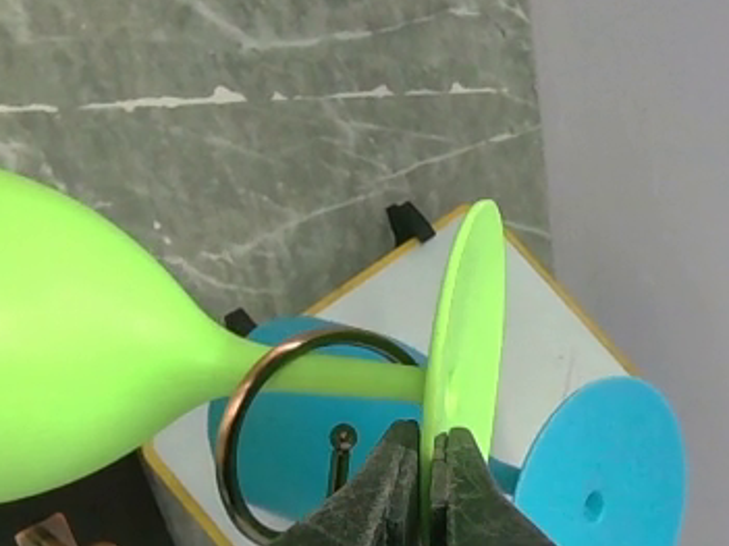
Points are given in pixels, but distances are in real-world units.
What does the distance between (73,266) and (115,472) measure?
1.088 feet

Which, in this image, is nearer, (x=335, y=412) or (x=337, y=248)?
(x=335, y=412)

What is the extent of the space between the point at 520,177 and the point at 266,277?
0.813ft

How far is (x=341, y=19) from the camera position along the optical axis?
22.50 inches

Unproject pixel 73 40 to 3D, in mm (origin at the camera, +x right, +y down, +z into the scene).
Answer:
(-155, -124, 472)

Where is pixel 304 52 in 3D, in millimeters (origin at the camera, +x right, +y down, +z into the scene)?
(-38, -143, 555)

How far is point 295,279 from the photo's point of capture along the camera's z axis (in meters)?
0.55

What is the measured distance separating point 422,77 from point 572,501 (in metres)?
0.45

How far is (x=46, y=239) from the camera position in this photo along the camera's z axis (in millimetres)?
168

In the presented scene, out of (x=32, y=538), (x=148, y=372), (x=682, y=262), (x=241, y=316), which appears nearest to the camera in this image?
(x=148, y=372)

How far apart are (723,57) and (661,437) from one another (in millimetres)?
406

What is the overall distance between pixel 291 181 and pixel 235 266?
69mm

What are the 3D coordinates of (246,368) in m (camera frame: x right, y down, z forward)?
(-0.024, 0.020, 0.170)

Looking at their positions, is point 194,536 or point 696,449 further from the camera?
point 696,449

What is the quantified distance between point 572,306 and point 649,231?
0.10 m

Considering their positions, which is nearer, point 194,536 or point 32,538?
point 32,538

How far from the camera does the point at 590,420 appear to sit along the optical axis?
0.21 meters

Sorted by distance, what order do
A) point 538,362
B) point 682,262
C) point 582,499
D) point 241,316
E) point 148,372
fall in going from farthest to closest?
point 682,262
point 538,362
point 241,316
point 582,499
point 148,372

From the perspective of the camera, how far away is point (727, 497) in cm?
59.2

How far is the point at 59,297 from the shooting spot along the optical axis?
16.3 centimetres

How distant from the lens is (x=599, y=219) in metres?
0.66

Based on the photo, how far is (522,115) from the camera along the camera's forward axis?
67.5cm

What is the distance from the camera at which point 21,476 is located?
0.561 feet
